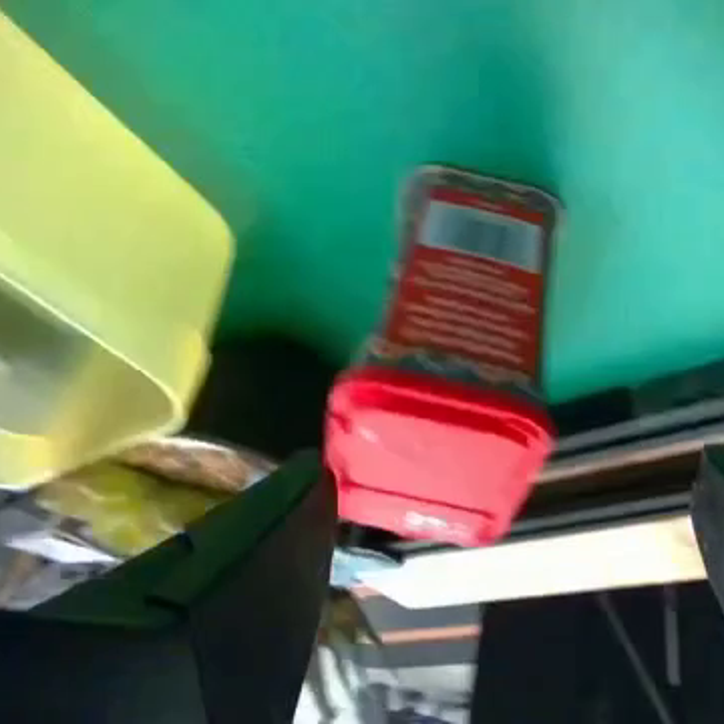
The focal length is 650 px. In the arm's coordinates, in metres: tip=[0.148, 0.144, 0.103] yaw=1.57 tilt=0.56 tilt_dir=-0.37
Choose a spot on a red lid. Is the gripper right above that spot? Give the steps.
Red lid: at (439, 443)
Going straight down, the gripper lands at: (574, 152)
Error right in the picture ≈ -0.017 m
Error up in the picture ≈ -0.022 m
Picture right, in the arm's axes = (cos(yaw), sin(yaw)) = (cos(1.57), sin(1.57)) = (0.001, 1.000)
Picture up, in the arm's axes = (-sin(yaw), cos(yaw)) = (-1.000, 0.001)
Move = error right · picture right + error up · picture up = -0.017 · (0.001, 1.000) + (-0.022) · (-1.000, 0.001) = (0.022, -0.017) m
New position = tip + move = (0.148, 0.144) + (0.022, -0.017) = (0.170, 0.127) m
Length of the move = √(0.022² + (-0.017)²) = 0.028 m
Lined up (within 0.02 m)? 0.028 ≥ 0.02, so no
